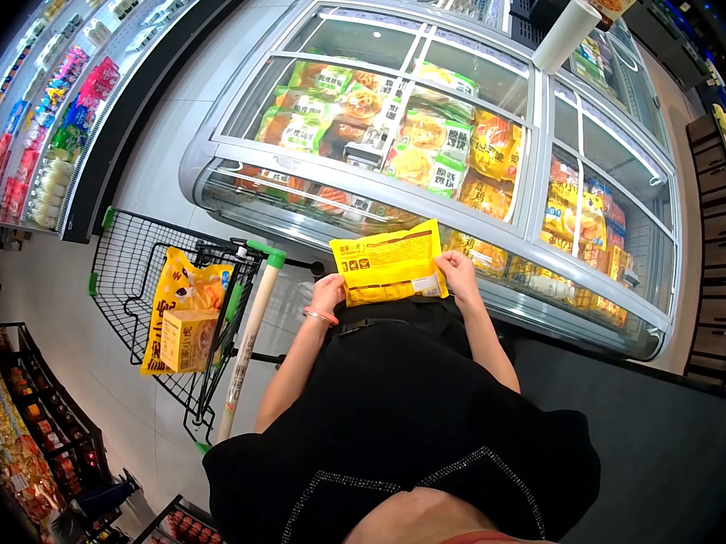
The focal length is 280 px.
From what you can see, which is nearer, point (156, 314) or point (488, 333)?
point (488, 333)

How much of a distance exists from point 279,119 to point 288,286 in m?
0.860

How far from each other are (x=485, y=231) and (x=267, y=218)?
1.859ft

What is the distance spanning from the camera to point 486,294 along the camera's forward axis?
0.727 m

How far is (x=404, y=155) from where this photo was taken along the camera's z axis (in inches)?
30.82

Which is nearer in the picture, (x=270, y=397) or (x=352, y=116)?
(x=270, y=397)

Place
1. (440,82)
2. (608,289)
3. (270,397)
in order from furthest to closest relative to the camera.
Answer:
(440,82) → (608,289) → (270,397)

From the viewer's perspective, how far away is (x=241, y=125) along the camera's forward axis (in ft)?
2.522

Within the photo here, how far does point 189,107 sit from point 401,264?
2039 millimetres

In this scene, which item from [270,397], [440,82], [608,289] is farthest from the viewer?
[440,82]

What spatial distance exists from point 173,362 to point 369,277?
50.3 cm

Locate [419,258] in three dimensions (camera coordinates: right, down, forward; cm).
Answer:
(10.4, -2.4, 51.2)

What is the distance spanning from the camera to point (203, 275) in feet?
2.118

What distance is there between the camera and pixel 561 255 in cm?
52.7

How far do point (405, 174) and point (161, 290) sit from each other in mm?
720

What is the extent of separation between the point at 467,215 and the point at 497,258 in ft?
1.733

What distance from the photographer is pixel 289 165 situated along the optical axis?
0.542 meters

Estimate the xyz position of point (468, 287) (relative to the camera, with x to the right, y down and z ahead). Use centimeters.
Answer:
(17.8, 2.6, 45.2)

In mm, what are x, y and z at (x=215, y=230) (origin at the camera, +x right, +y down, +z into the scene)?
(-820, -229, 1381)

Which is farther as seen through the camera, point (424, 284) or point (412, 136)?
point (412, 136)

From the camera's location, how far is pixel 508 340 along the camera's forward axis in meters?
1.002

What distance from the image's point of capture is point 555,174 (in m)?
0.904

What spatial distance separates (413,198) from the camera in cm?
54.8
